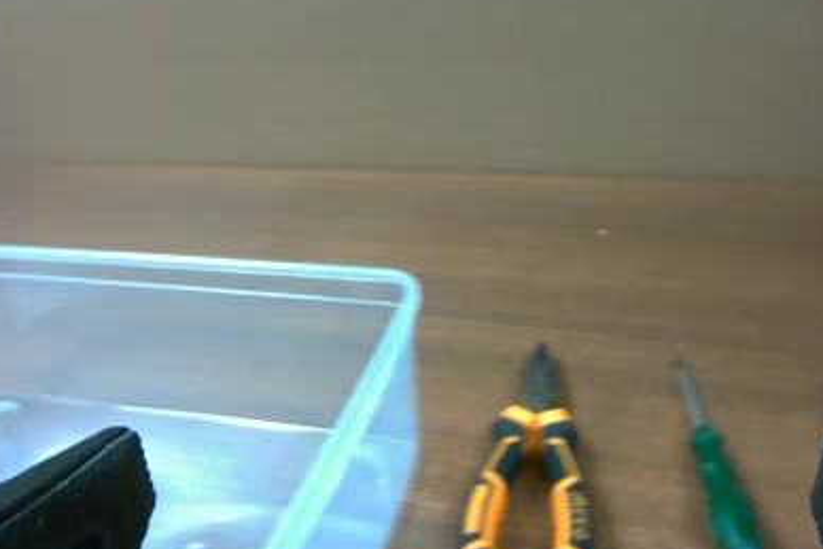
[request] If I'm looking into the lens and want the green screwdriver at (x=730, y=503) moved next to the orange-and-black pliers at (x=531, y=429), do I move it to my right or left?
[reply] right
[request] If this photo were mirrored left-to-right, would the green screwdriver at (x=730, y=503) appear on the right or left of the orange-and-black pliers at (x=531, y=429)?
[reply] left
